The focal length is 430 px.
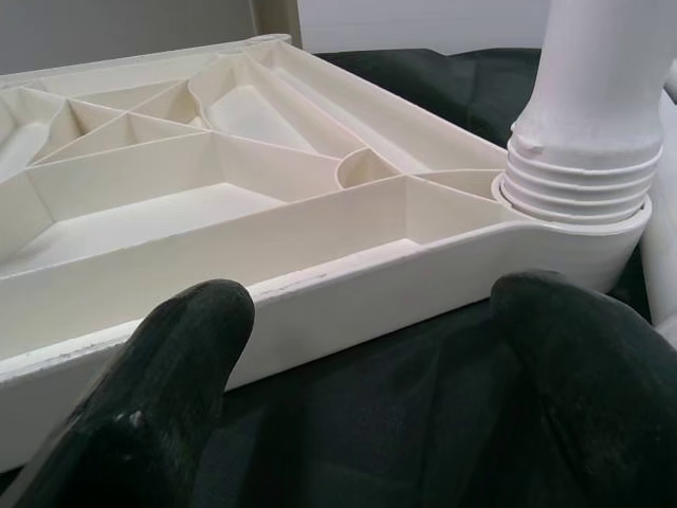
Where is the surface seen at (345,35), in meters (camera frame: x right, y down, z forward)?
(0.006, -0.241, 0.479)

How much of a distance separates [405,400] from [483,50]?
1.452 ft

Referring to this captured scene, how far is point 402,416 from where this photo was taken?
0.121 metres

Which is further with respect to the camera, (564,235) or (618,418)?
(564,235)

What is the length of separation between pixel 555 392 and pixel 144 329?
74 mm

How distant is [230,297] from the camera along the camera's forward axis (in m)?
0.092

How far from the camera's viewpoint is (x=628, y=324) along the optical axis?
0.223 feet

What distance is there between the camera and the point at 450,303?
14.2 cm

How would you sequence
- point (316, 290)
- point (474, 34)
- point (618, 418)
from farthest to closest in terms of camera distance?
1. point (474, 34)
2. point (316, 290)
3. point (618, 418)

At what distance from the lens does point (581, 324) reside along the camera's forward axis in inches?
2.83

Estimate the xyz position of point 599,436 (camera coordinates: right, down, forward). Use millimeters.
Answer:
(40, 29, 65)

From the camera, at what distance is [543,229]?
0.129 meters

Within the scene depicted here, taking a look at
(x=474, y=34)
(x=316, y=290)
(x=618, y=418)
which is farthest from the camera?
(x=474, y=34)

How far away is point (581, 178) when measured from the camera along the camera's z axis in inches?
4.90

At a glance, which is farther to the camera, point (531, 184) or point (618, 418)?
point (531, 184)

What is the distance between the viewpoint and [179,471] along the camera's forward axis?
65mm

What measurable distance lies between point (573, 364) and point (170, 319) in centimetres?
6.9

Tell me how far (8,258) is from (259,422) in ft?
0.463

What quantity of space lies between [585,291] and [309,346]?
0.080 meters

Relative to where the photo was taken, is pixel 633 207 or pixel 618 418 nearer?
pixel 618 418

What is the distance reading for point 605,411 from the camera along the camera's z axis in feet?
0.209

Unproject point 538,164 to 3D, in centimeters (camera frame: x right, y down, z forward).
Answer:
(6.1, -2.6, 13.0)

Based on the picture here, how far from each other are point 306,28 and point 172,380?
19.40 inches
